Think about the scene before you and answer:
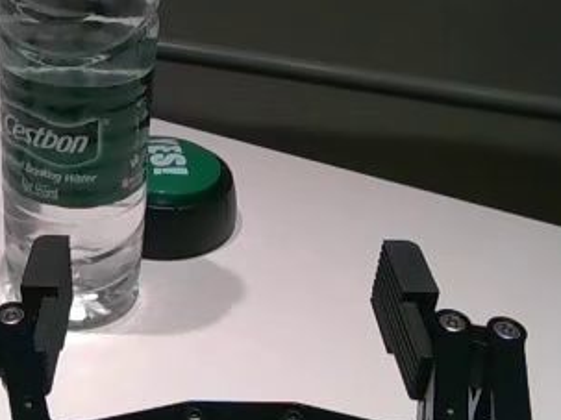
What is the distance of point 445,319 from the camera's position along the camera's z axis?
152 millimetres

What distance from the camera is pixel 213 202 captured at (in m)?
0.369

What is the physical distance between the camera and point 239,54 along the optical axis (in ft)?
2.424

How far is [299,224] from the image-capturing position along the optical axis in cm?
41.4

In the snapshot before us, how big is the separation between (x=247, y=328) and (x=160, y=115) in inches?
28.26

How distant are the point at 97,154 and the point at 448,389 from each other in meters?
0.169

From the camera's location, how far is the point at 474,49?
2.950 ft

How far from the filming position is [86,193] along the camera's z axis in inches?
10.74

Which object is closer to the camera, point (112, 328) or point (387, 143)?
point (112, 328)

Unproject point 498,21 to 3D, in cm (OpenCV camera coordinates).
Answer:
(25.1, -22.0, 87.7)

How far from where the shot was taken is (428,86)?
0.736 m

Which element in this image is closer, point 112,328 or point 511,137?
point 112,328

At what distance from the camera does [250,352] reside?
0.319 meters

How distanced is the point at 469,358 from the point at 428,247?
0.273 m

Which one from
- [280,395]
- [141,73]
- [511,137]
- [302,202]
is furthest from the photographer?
[511,137]

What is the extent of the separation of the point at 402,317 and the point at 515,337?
2.2cm

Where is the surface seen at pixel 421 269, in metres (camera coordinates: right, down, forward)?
(0.030, 0.013, 0.168)

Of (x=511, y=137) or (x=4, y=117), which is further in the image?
(x=511, y=137)

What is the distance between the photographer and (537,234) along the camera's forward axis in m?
0.446

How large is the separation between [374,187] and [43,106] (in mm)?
257

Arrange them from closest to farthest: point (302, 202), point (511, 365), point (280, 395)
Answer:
point (511, 365)
point (280, 395)
point (302, 202)

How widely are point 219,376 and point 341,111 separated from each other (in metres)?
0.703

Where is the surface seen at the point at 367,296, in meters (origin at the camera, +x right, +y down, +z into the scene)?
(0.041, 0.042, 0.367)
